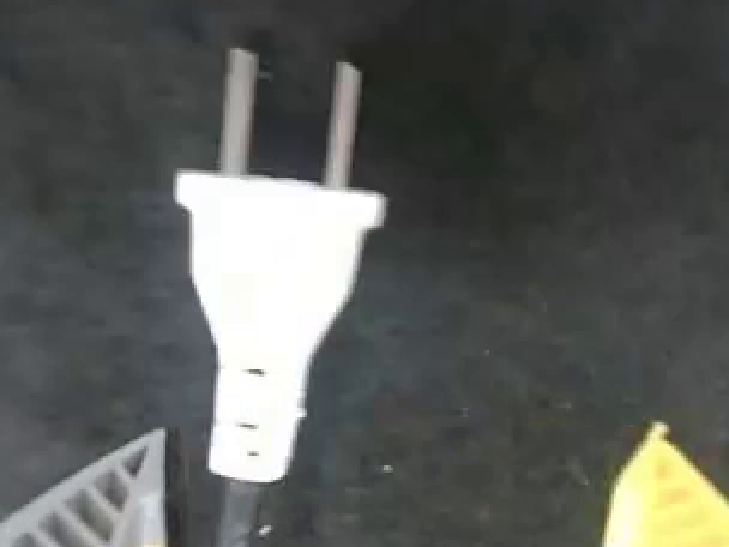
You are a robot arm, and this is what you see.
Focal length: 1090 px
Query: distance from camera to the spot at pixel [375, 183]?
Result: About 14.5 centimetres from the camera.
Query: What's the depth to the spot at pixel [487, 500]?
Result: It's about 16.3 centimetres away.
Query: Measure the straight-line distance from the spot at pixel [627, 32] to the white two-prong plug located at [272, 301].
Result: Around 5.5 centimetres, point to point.
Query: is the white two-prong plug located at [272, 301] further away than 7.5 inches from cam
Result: no
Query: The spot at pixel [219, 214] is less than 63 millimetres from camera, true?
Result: no
